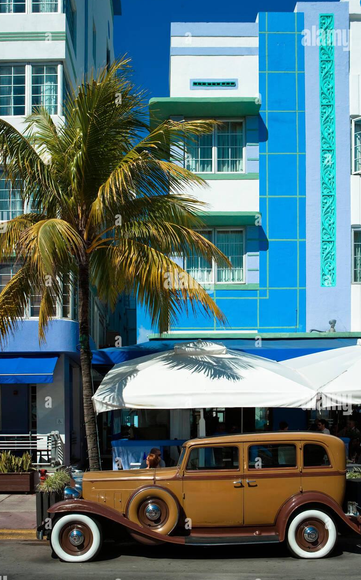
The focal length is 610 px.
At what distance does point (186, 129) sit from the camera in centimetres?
1088

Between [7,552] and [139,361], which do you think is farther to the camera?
[139,361]

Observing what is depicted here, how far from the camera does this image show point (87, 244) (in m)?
11.1

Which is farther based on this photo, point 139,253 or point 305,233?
point 305,233

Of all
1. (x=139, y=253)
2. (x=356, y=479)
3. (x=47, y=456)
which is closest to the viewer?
(x=356, y=479)

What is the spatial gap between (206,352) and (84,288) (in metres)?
2.68

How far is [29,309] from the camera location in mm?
15775

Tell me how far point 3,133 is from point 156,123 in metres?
5.87

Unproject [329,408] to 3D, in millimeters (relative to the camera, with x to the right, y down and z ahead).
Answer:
(3757, 2983, 15115)

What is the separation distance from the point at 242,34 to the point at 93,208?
9449 millimetres

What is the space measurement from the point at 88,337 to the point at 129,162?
10.5 feet

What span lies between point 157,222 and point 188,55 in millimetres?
8199

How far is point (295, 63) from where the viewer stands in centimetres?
1696

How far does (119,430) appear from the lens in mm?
18797

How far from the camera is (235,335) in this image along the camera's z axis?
52.2 ft

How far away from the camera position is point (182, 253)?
12230mm

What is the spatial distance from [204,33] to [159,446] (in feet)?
37.5

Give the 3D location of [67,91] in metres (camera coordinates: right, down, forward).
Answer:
(-3.18, -5.58, 17.22)

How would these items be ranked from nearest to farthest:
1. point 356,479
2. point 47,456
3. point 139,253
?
point 356,479 < point 139,253 < point 47,456

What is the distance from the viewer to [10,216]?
16.3m

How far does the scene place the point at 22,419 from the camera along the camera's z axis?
735 inches

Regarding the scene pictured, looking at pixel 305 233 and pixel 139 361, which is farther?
pixel 305 233

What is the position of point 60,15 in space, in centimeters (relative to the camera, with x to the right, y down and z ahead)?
(-327, -749, 1676)
